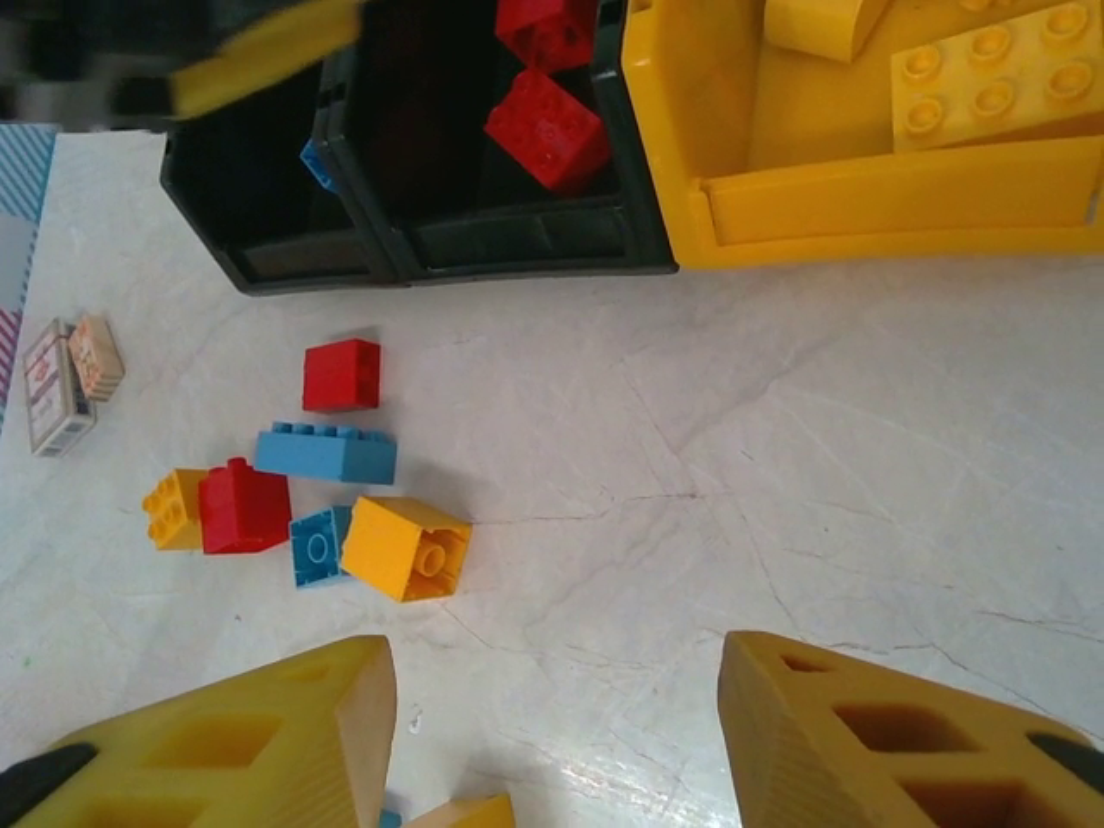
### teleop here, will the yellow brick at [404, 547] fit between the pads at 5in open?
yes

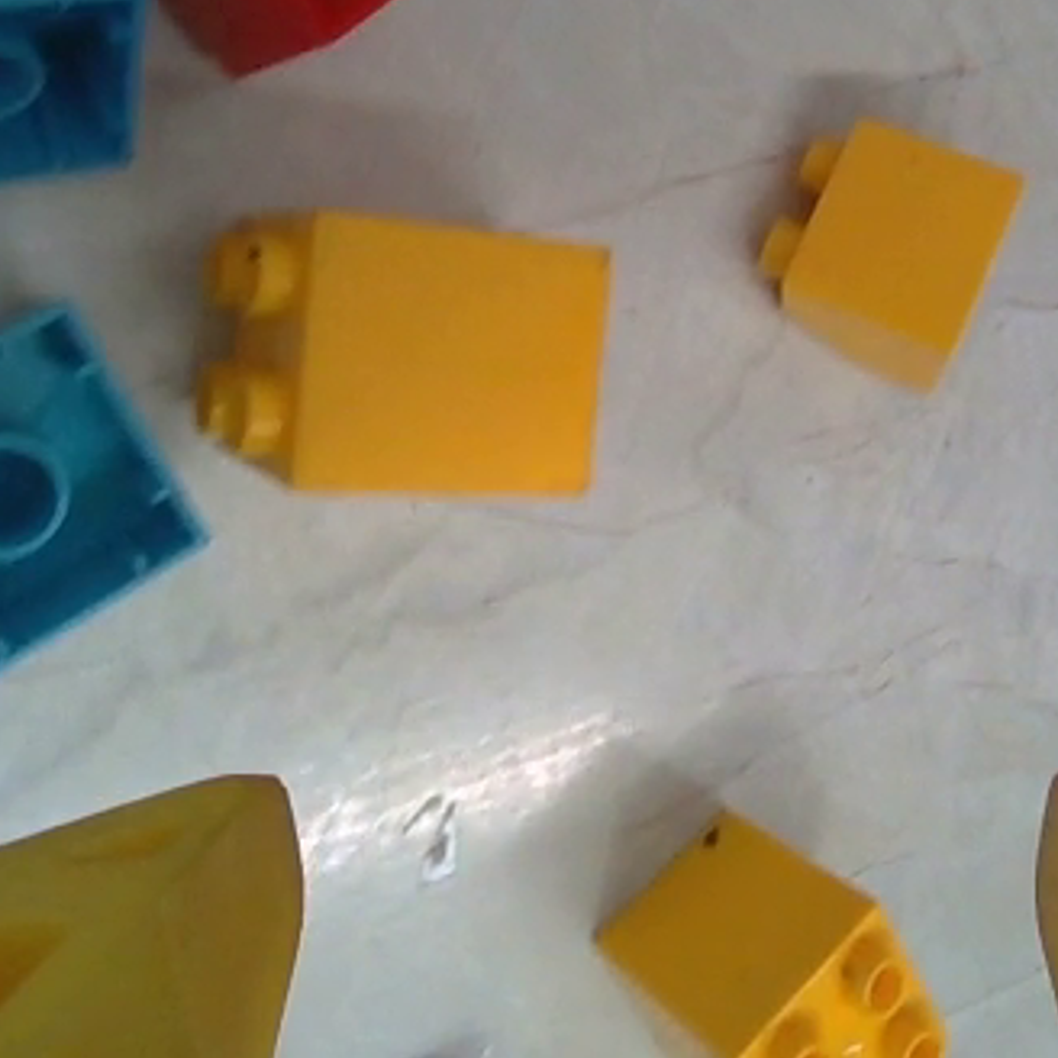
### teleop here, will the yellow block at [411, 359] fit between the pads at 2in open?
yes

